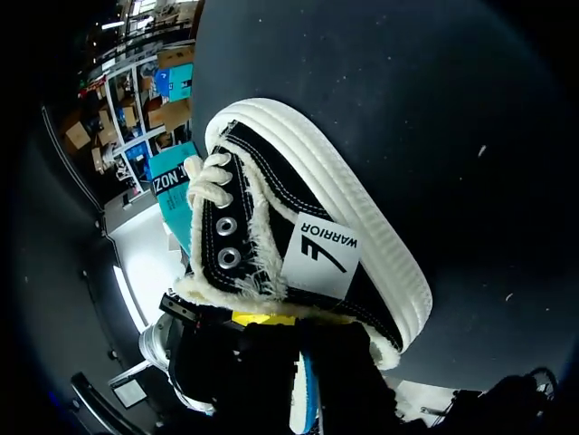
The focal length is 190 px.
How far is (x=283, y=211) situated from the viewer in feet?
0.335

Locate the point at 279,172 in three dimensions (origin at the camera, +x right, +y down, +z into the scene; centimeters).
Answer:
(-1.3, -3.5, 10.7)

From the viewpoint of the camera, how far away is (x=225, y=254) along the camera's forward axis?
0.087 metres

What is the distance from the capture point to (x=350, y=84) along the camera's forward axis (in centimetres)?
8.1

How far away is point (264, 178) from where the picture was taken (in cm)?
10.7

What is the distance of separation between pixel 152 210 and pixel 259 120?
3936 millimetres

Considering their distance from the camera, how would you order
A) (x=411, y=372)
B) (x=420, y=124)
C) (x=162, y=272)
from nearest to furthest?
(x=420, y=124) < (x=411, y=372) < (x=162, y=272)

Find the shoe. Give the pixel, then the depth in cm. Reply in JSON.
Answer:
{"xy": [298, 227], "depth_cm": 9.6}

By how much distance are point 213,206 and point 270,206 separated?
0.033 meters

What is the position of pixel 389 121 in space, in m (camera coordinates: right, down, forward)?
(0.045, -0.056, 0.078)

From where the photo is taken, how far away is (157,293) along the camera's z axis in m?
2.508

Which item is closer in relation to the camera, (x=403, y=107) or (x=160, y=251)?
(x=403, y=107)

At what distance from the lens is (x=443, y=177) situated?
0.070 metres

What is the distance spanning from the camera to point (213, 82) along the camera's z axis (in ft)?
0.648

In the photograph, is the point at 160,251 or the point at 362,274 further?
the point at 160,251

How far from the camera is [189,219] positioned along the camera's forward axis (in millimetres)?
410

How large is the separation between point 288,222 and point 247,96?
156 mm
